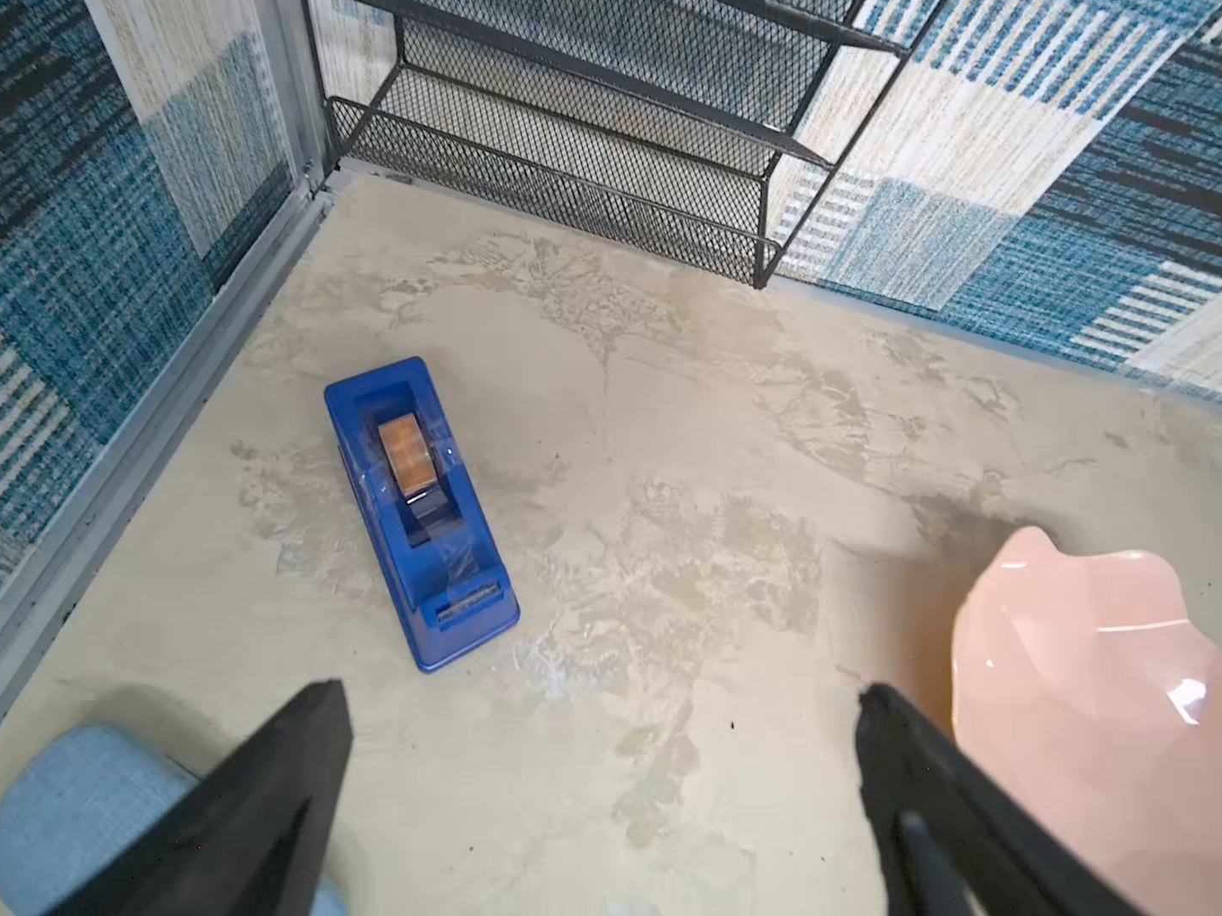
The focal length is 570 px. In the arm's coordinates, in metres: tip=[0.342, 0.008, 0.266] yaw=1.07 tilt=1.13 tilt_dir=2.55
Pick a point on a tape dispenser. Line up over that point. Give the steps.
Tape dispenser: at (421, 517)
Going straight down, the gripper lands at: (499, 814)
Offset right in the picture ≈ -0.059 m
Offset up in the picture ≈ 0.122 m
Picture right, in the arm's axes = (cos(yaw), sin(yaw)) = (cos(1.07), sin(1.07)) = (0.480, 0.877)
Picture up, in the arm's axes = (-sin(yaw), cos(yaw)) = (-0.877, 0.480)
Move = offset right × picture right + offset up × picture up = -0.059 × (0.480, 0.877) + 0.122 × (-0.877, 0.480) = (-0.135, 0.007) m
New position = tip + move = (0.342, 0.008) + (-0.135, 0.007) = (0.207, 0.015) m
Length of the move = √((-0.135)² + 0.007²) = 0.135 m
Lined up before moving (within 0.02 m)? 0.135 ≥ 0.02, so no
